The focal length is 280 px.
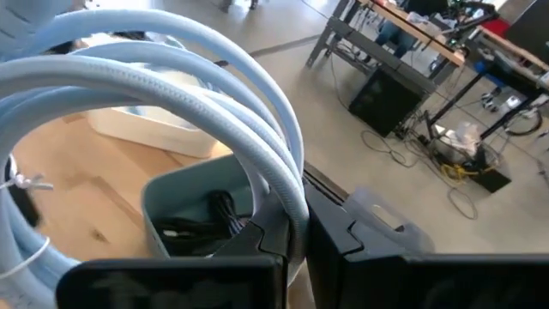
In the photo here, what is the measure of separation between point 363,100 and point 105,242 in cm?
263.0

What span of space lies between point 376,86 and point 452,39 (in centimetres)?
87.0

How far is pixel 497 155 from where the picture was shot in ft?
9.663

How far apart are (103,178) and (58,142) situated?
7.8 centimetres

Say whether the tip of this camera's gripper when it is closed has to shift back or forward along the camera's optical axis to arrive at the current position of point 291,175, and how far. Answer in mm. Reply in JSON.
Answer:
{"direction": "back", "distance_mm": 31}

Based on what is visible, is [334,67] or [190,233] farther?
[334,67]

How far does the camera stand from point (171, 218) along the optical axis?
1.047 ft

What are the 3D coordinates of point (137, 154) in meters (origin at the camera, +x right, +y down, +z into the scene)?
(-0.194, 0.000, 0.397)

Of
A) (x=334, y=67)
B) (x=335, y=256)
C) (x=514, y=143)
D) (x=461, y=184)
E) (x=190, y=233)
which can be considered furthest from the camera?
(x=514, y=143)

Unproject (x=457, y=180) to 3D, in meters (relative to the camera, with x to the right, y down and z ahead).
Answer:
(1.815, 0.265, 2.726)

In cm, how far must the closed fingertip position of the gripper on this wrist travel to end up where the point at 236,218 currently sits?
22.4

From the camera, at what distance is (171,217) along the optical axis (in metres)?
0.323

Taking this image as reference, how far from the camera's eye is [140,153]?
0.400m

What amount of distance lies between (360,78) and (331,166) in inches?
72.45

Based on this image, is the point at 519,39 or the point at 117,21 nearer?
the point at 117,21

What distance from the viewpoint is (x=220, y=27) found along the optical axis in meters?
2.920

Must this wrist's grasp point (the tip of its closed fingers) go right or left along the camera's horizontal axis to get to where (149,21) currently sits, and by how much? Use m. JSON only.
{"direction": "left", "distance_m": 0.050}

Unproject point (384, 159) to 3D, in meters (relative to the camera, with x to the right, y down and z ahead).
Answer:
(0.976, 0.047, 2.444)

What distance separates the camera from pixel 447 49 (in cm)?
236.5

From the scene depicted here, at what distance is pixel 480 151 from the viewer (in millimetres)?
2843

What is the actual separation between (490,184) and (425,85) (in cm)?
131.9

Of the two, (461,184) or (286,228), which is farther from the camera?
(461,184)

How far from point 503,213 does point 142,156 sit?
3.367 meters

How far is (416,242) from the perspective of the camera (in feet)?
1.386

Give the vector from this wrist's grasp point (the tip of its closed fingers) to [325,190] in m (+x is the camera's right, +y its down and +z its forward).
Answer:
(0.083, 0.047, 0.394)

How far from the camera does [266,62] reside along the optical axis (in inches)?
109.29

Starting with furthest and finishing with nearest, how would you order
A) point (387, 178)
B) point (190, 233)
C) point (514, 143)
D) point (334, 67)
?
point (514, 143) > point (334, 67) > point (387, 178) > point (190, 233)
